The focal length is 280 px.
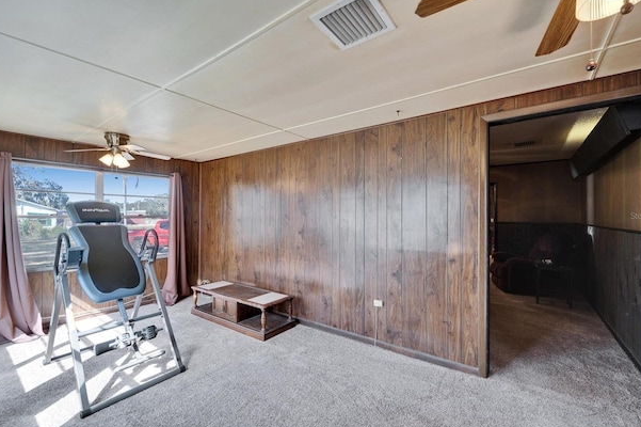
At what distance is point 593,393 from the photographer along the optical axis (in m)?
2.16

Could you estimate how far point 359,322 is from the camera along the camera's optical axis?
3208mm

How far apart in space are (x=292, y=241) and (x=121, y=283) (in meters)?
1.95

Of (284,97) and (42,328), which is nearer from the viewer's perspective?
(284,97)

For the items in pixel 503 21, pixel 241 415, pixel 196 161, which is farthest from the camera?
pixel 196 161

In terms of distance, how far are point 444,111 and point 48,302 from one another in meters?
5.25

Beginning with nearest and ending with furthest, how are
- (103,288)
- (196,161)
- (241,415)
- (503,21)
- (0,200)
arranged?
1. (503,21)
2. (241,415)
3. (103,288)
4. (0,200)
5. (196,161)

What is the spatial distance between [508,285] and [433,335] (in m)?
3.21

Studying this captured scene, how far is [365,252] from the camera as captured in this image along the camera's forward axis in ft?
10.5

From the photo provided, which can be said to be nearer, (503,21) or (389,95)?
(503,21)

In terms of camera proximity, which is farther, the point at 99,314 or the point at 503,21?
the point at 99,314

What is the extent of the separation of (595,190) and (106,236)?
6748 millimetres

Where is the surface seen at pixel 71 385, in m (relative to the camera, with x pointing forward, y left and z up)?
(2.42, 2.11, -1.46)

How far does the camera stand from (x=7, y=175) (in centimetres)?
334

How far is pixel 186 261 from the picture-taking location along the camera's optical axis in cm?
509

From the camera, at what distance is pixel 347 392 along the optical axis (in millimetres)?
2265

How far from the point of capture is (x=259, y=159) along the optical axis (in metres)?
4.35

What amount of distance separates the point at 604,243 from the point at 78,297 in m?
7.29

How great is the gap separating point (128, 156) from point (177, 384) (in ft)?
8.84

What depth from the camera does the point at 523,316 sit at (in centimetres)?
384

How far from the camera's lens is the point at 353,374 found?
2531mm

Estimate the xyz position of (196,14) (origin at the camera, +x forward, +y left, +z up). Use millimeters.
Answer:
(1393, 603, 974)

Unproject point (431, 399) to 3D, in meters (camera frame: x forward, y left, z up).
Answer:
(2.15, -0.87, -1.45)
